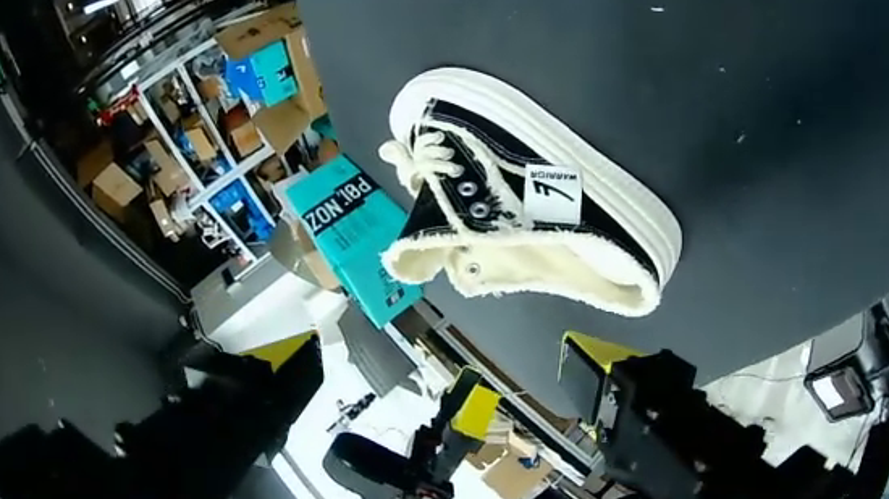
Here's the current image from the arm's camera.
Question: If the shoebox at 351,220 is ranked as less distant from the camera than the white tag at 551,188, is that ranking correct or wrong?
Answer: wrong

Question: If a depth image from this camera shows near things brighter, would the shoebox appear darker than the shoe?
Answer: yes

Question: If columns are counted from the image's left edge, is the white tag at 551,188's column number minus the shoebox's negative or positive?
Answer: positive

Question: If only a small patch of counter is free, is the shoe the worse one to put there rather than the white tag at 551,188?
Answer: yes

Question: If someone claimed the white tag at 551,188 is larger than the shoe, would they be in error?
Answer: yes

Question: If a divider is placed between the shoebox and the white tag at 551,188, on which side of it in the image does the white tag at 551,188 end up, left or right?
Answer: right

